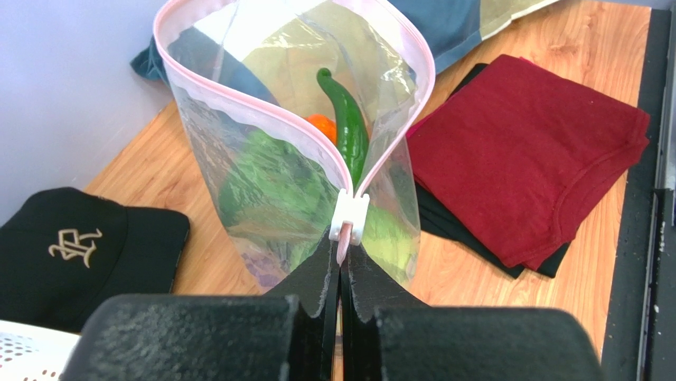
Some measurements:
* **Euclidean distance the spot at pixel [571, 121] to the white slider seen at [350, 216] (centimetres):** 43.6
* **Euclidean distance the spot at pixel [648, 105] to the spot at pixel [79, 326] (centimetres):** 80.8
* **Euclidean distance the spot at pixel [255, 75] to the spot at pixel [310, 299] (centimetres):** 16.0
